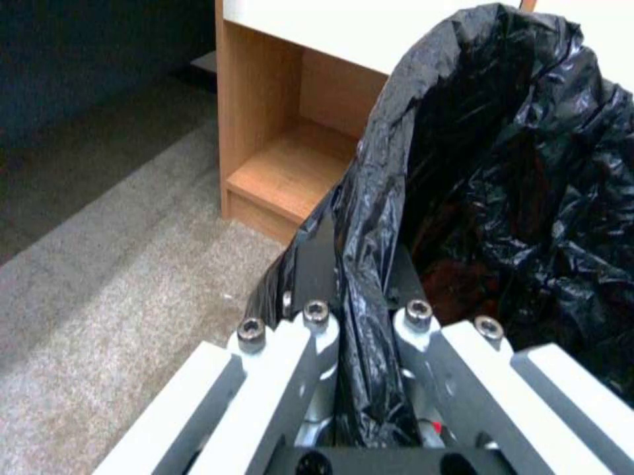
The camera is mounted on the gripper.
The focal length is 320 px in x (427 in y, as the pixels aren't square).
(1) Depth comparison between pixel (167, 148) and pixel (162, 87): which is farther?
Solution: Pixel (162, 87) is farther.
(2) How far into the scene is pixel (285, 207), counting from the camera, in inches?
Solution: That's 21.7 inches.
(3) Pixel (187, 189) is how far from the camera, in inches?
Solution: Close to 25.9 inches.
